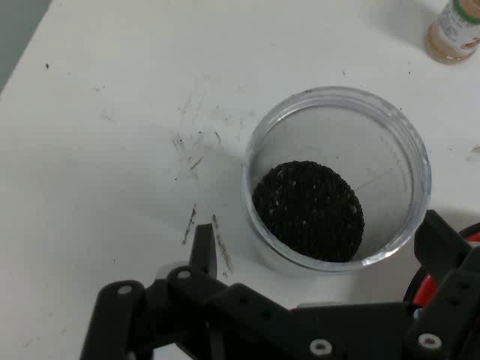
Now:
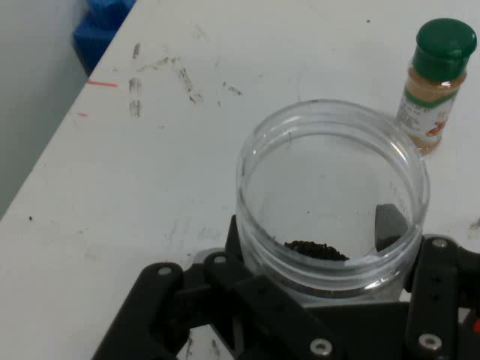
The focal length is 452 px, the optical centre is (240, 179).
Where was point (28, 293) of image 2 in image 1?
[48, 143]
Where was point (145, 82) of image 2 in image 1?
out of view
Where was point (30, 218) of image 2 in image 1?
[47, 66]
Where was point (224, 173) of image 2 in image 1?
[245, 50]
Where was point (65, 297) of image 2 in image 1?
[82, 153]
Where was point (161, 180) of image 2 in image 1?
[179, 47]
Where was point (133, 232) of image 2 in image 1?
[148, 99]
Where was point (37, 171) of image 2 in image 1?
[52, 13]
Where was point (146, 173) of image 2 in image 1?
[165, 36]
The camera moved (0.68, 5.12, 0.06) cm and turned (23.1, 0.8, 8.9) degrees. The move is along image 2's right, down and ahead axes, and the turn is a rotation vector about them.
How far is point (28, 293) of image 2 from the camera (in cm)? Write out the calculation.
Same point in image 1: (48, 143)
Lens distortion: small
Corrected for the turn = (48, 143) rotated by (-23.1, -0.8, -8.9) degrees = (39, 364)
Disparity in y = 364 - 293 = 71 px
Pixels from centre = 364 - 179 = 185 px
Depth = (focal length * move down - pixels from centre * move ahead) / disparity = (452 * 5.12 - 185 * 0.06) / 71 = (2314.24 - 11.1) / 71 = 2303.14 / 71 = 32.4 cm
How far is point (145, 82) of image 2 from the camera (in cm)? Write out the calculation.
Same point in image 1: out of view, so can't triangulate
Depth by eye ≈ 42.8 cm
